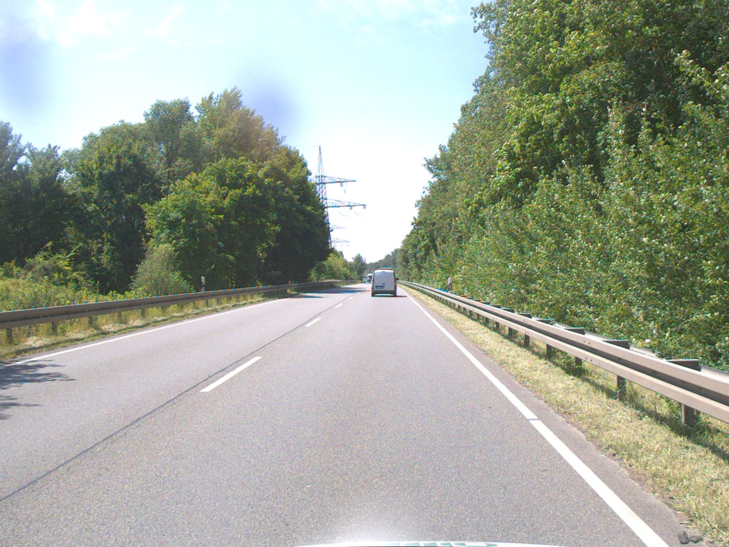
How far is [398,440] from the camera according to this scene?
267 inches

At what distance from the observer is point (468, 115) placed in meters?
55.9

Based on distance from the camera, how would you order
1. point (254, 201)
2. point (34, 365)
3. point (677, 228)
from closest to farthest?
point (677, 228) < point (34, 365) < point (254, 201)

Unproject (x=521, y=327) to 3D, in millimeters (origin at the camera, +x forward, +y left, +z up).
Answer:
(13365, -2877, -951)

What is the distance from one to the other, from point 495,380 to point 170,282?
27.0 metres

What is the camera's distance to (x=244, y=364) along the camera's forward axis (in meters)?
12.4

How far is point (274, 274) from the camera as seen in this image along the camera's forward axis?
62089 millimetres

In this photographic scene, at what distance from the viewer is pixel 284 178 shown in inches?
2480

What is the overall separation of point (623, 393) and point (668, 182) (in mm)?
3677

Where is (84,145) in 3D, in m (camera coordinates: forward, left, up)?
(64.89, 24.15, 10.60)

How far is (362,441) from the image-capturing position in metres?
6.73

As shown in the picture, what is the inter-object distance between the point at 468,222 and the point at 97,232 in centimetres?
2918

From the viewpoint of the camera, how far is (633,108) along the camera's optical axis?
53.6 feet

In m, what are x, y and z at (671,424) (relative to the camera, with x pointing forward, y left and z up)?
(6.87, -2.92, -1.36)

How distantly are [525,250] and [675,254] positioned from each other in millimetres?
14228

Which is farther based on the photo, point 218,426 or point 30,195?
point 30,195

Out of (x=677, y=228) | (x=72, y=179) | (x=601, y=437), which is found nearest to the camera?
(x=601, y=437)

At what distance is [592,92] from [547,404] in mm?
11021

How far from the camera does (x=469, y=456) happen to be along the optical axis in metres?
6.19

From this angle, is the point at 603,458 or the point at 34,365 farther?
the point at 34,365

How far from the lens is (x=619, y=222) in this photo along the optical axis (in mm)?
12308

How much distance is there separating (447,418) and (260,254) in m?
52.7

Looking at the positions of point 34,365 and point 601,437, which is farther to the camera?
point 34,365
